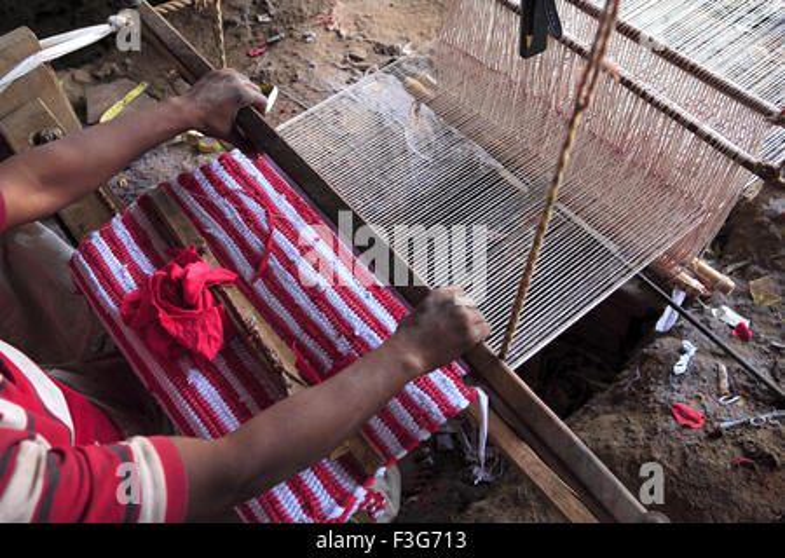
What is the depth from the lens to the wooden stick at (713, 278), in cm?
216.4
